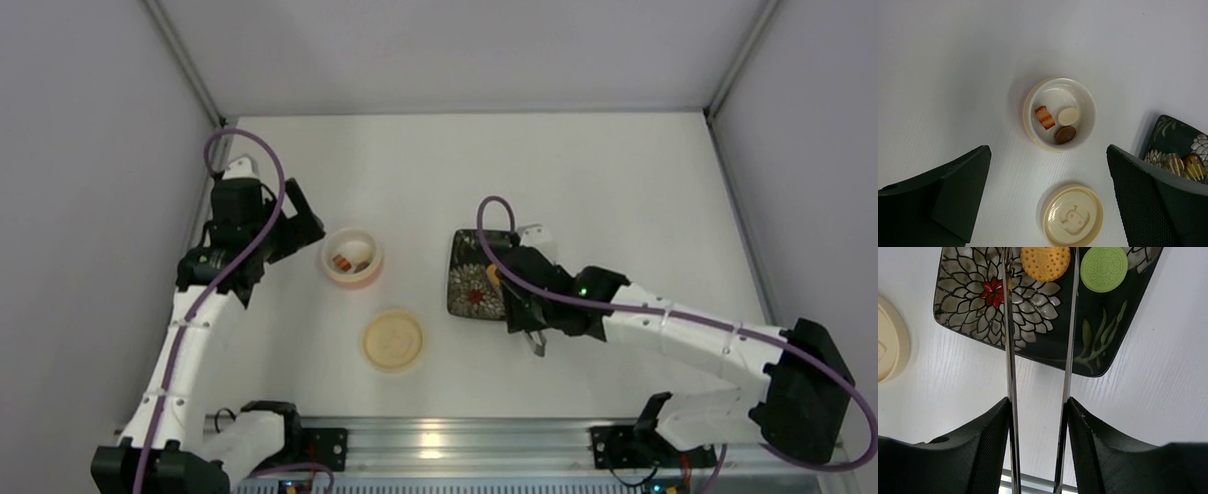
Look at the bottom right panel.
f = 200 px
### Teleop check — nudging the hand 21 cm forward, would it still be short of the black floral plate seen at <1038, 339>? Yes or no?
No

